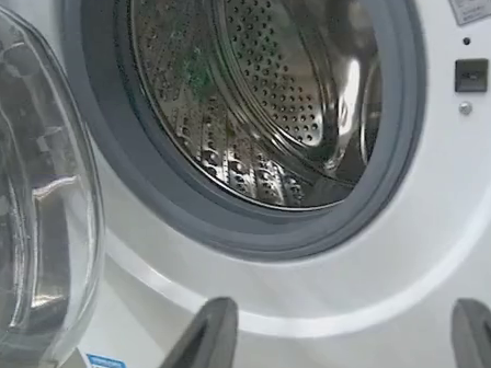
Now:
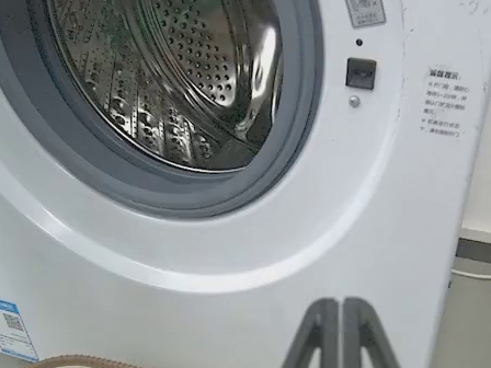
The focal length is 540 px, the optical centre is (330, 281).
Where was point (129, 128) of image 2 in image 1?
[222, 177]
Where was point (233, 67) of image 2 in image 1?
[319, 105]
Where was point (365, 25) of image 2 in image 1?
[472, 21]
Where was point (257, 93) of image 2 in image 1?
[343, 130]
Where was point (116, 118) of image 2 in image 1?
[209, 169]
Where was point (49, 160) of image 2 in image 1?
[149, 215]
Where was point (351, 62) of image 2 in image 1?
[459, 65]
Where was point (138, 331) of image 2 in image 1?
out of view
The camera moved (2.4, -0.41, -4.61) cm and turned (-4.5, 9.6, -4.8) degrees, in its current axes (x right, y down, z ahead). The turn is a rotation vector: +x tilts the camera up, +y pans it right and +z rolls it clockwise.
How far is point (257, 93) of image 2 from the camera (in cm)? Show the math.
In image 1: (343, 130)
Lens distortion: small
Corrected for the turn = (343, 130) rotated by (4.5, -9.6, 4.8) degrees = (266, 79)
Shift in y = 79 - 93 = -14 px
Pixels from centre = 79 - 281 = -202 px
Depth = (focal length × move down - pixels from centre × move ahead) / shift = (540 × (-0.41) - (-202) × (-4.61)) / (-14) = (-221.4 - 931.22) / (-14) = -1152.62 / (-14) = 82.3 cm
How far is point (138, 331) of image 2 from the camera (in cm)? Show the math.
In image 1: out of view, so can't triangulate
Depth by eye ≈ 63.6 cm
